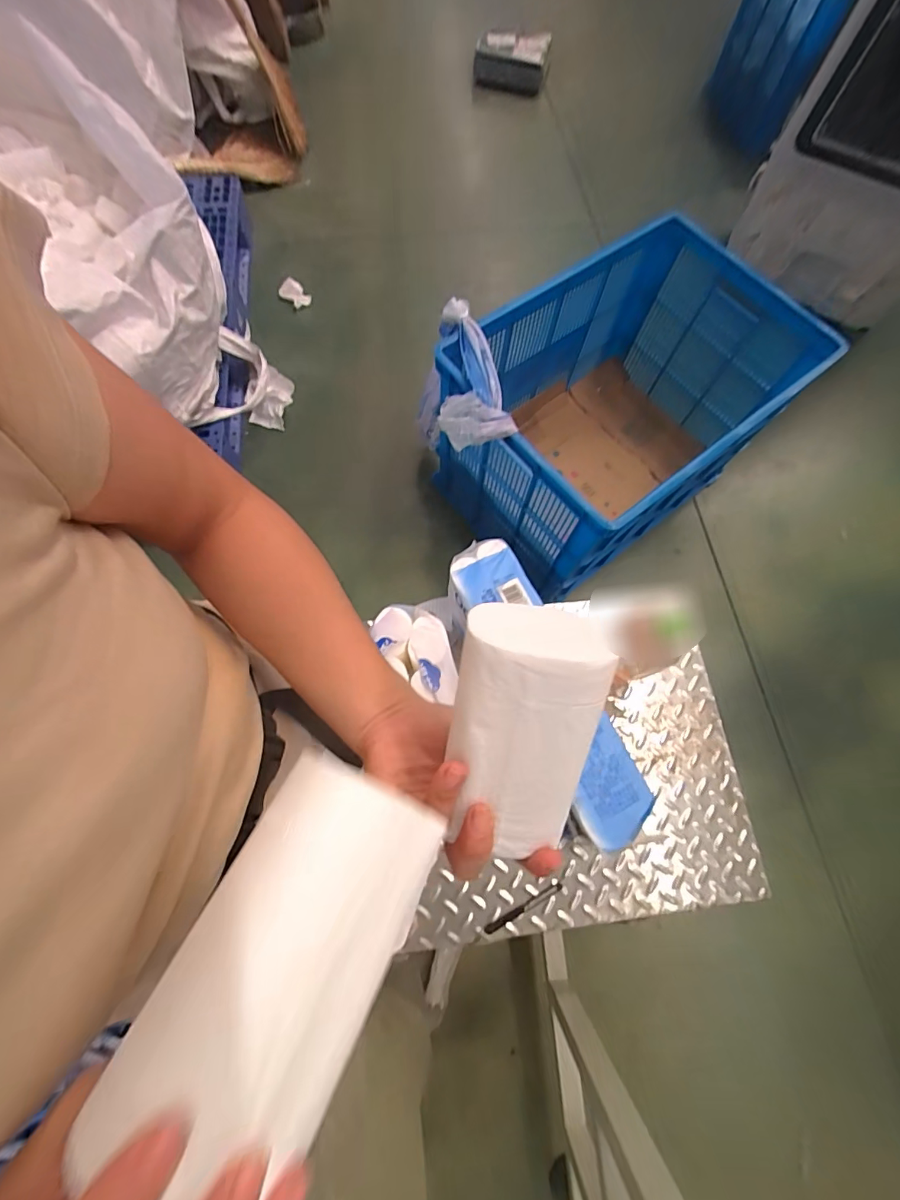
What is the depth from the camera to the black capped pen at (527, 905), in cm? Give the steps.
Opposite edges: (484, 933), (561, 883)
True span across the line of sight ≈ 13.4 cm
Span in pixels = √((561 − 484)² + (933 − 883)²) = 92 px
Focal length ≈ 470 px
Distance = focal length × true span ÷ span in pixels = 470 × 13.4 ÷ 92 = 68.5 cm
